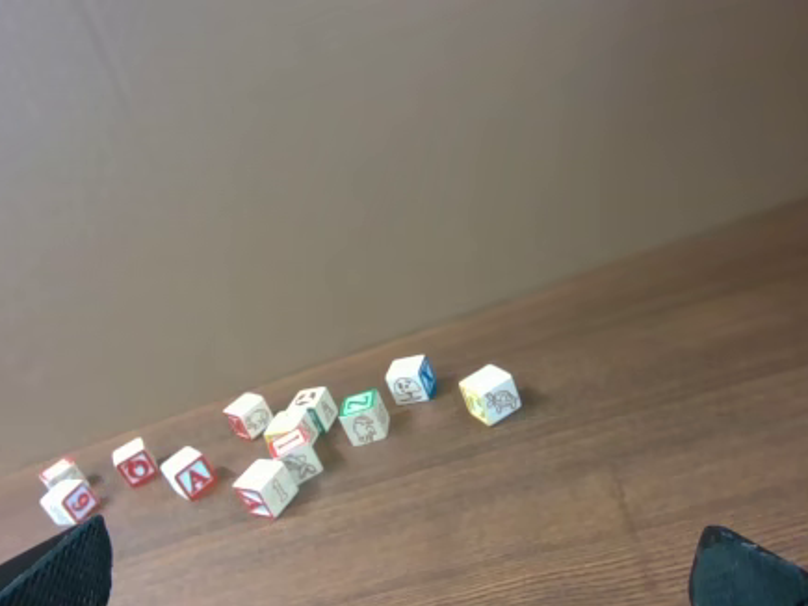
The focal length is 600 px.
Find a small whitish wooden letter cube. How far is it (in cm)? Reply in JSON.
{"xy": [487, 387], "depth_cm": 44.5}
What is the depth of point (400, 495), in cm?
41.7
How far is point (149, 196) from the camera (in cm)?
58.4
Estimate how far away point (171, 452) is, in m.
0.605
